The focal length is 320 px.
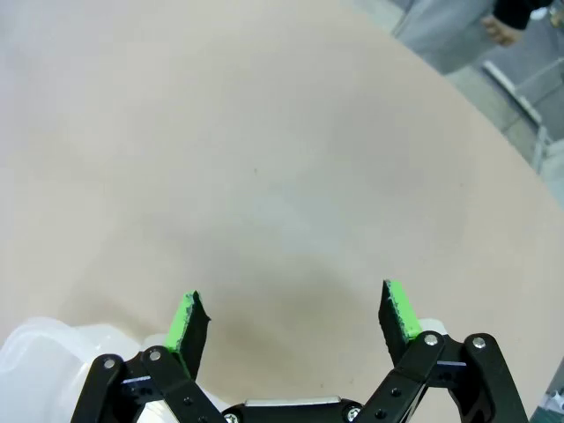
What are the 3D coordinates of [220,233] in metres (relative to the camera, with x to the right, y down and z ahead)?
(-0.051, 0.012, 0.247)

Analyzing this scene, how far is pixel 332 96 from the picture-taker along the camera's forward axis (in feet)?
0.901

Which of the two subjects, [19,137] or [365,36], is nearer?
[19,137]

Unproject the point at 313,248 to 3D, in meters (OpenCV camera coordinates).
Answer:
(0.022, 0.025, 0.255)

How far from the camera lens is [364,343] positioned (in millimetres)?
251

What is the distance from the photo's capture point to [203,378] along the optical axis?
23.0cm

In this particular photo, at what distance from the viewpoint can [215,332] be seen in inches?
9.30

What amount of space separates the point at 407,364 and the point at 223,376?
19.2cm

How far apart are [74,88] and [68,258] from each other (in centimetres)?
16.0

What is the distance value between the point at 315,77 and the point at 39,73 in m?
0.288

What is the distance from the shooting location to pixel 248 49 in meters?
0.270

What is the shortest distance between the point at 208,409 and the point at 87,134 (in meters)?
0.259

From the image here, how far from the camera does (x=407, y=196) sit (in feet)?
0.891

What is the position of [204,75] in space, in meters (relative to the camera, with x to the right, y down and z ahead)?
(-0.074, -0.127, 0.260)

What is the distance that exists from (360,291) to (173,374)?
19.7cm

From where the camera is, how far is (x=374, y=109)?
280 millimetres

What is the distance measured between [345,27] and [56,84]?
0.988 feet

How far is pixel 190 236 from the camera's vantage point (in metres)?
0.243

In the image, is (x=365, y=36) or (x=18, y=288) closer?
(x=18, y=288)

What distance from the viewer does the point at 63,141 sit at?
234mm
